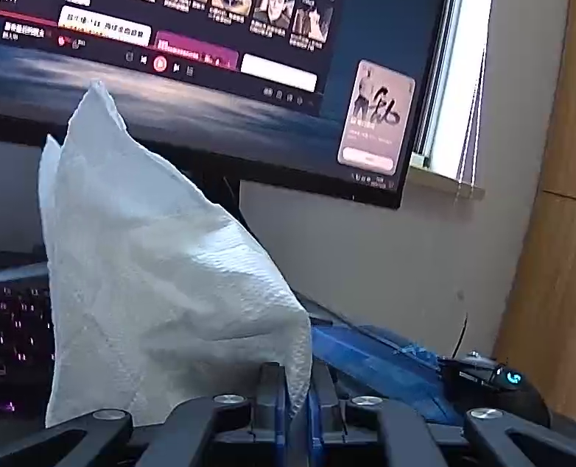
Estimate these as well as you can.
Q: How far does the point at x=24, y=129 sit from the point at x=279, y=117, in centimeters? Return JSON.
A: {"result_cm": 23.7}
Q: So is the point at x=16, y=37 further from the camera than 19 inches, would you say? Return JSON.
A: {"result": false}
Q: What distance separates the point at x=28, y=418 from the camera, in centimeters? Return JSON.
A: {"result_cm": 22.0}
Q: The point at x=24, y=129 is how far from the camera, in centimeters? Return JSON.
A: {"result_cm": 39.1}
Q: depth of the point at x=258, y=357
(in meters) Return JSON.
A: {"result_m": 0.127}
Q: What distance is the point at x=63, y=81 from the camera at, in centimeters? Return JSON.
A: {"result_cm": 40.1}
